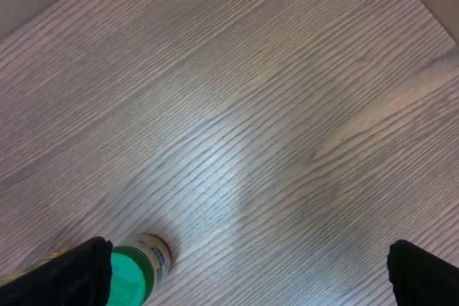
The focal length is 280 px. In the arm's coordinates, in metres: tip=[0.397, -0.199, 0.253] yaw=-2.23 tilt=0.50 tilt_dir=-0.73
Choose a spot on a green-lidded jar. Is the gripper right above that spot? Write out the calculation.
Green-lidded jar: pixel (141, 257)
Going straight down, the gripper lands at: (249, 193)
Error right in the picture ≈ -0.109 m
Error up in the picture ≈ -0.058 m
Picture right, in the arm's axes = (cos(yaw), sin(yaw)) = (cos(-2.23), sin(-2.23)) = (-0.612, -0.790)
Picture up, in the arm's axes = (-sin(yaw), cos(yaw)) = (0.790, -0.612)
Move = error right · picture right + error up · picture up = -0.109 · (-0.612, -0.790) + (-0.058) · (0.790, -0.612) = (0.021, 0.122) m
Target = tip + move = (0.397, -0.199) + (0.021, 0.122) = (0.418, -0.077) m
Distance to move = √(0.021² + 0.122²) = 0.124 m
Lined up (within 0.02 m)? 0.124 ≥ 0.02, so no
